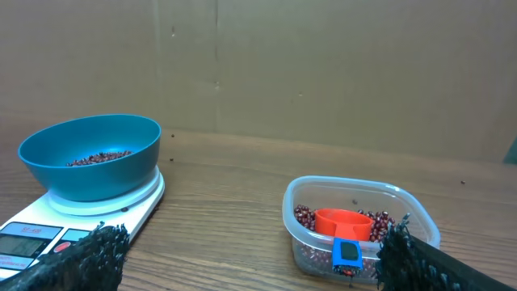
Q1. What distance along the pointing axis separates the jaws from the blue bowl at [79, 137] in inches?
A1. 11.7in.

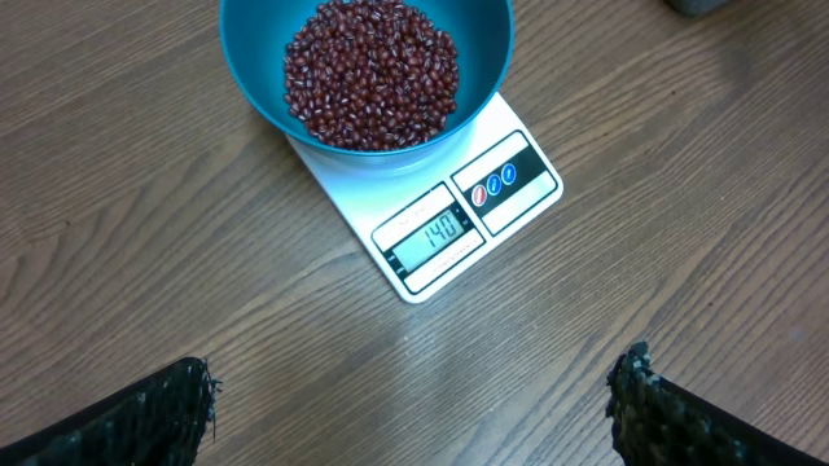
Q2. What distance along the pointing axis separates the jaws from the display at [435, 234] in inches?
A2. 8.0in.

